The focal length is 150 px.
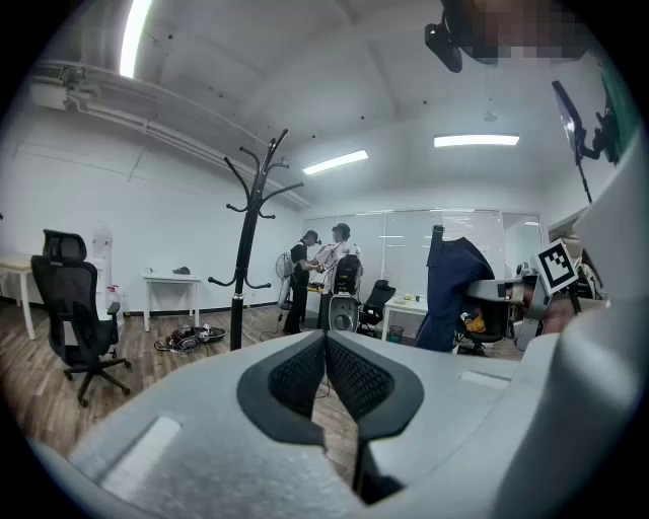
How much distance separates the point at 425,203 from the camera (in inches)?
108.28

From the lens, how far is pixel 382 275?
2.985 metres

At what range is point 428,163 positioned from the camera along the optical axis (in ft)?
8.511

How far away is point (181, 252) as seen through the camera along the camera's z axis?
2100 mm

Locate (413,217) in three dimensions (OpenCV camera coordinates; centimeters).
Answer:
(184.8, -82.1, 285.4)

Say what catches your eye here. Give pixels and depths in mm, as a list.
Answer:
- coat rack (248, 243): 641 mm

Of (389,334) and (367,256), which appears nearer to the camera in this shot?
(389,334)

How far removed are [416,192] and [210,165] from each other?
428.8 centimetres

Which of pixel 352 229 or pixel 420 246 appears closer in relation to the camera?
pixel 420 246

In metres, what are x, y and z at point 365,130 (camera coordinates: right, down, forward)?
(0.829, -2.523, 2.471)

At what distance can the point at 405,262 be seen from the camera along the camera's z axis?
110.47 inches

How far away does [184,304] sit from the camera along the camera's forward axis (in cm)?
210.3

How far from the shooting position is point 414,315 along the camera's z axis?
2465 millimetres

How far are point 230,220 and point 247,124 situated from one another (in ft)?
6.832

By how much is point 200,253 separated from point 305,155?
3297 mm

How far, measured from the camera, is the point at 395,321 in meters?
2.613

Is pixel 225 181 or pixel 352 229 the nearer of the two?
pixel 225 181

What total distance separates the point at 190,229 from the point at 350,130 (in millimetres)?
3603
